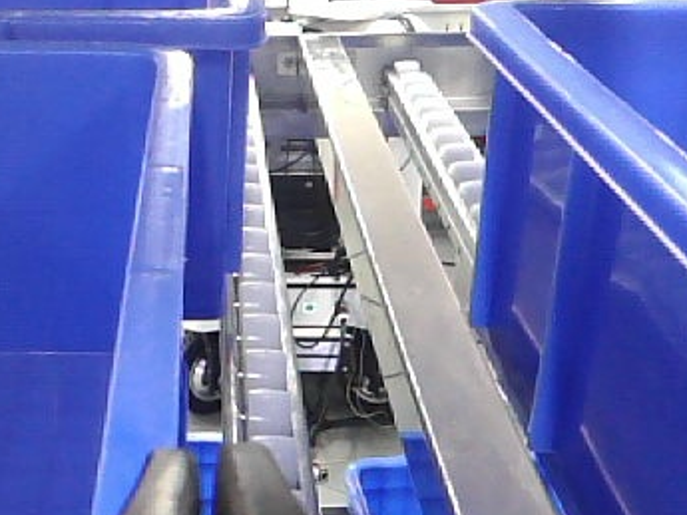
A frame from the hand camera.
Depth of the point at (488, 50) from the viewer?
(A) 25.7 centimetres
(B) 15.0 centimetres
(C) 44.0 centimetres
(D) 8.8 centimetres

C

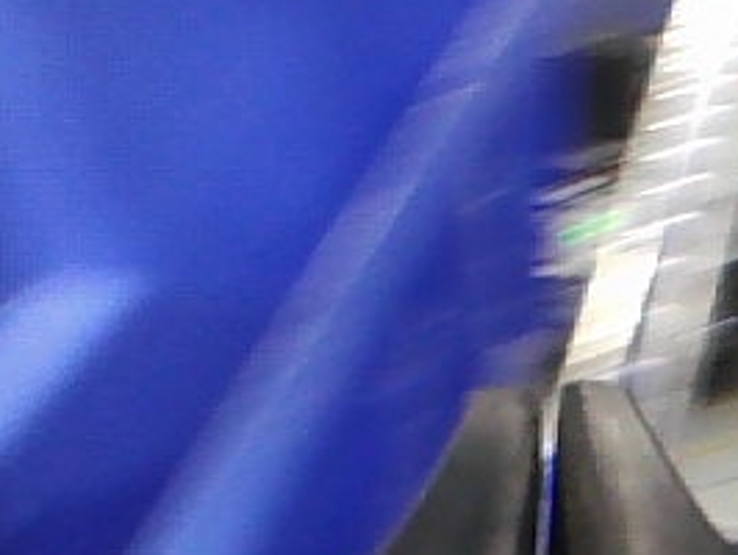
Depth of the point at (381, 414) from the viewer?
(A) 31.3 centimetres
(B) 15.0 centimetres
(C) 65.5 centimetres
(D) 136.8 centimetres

A

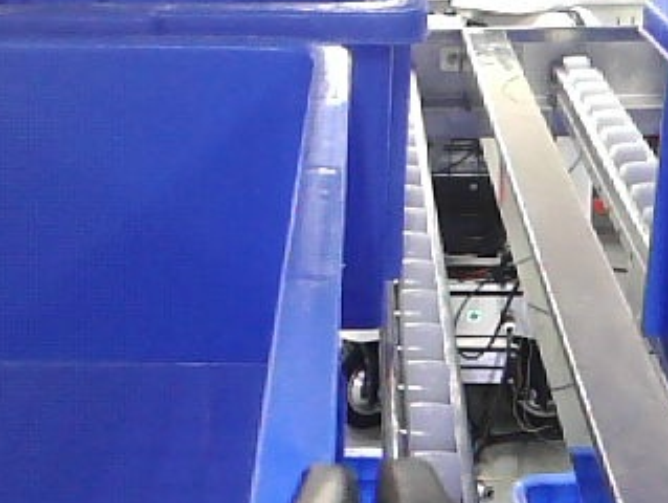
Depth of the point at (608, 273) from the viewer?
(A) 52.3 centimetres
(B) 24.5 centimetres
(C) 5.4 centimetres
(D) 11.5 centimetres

A

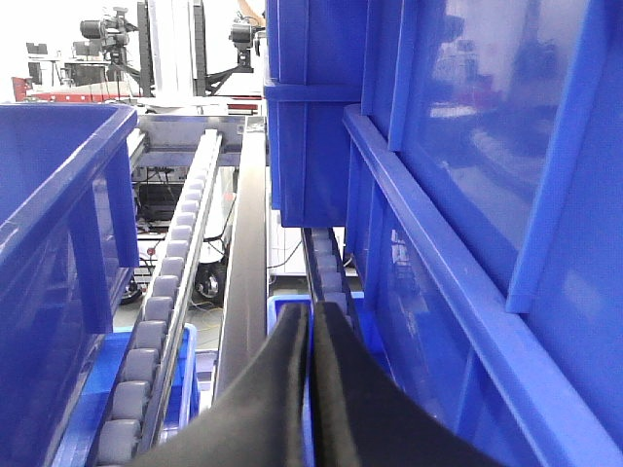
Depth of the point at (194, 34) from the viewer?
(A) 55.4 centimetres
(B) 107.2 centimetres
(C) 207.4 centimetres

C

